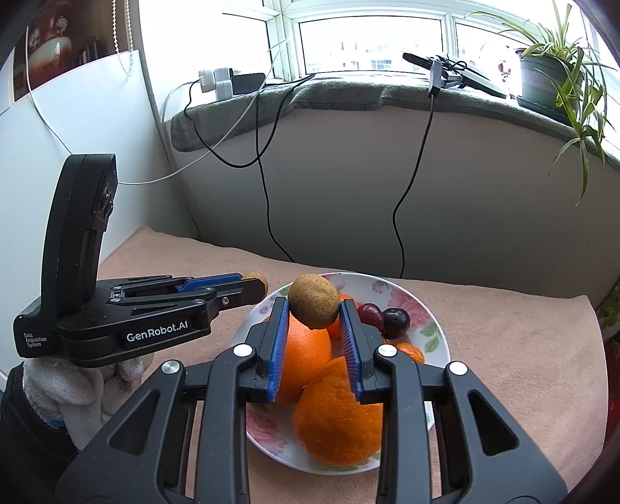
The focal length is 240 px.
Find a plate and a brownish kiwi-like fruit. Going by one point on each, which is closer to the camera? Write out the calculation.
Plate: at (270, 431), depth ≈ 13.1 cm
Brownish kiwi-like fruit: at (313, 298), depth ≈ 10.9 cm
Comparison: 10.9 < 13.1
Answer: brownish kiwi-like fruit
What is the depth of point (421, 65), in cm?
26.5
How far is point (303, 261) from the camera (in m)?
0.494
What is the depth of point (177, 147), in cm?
41.1
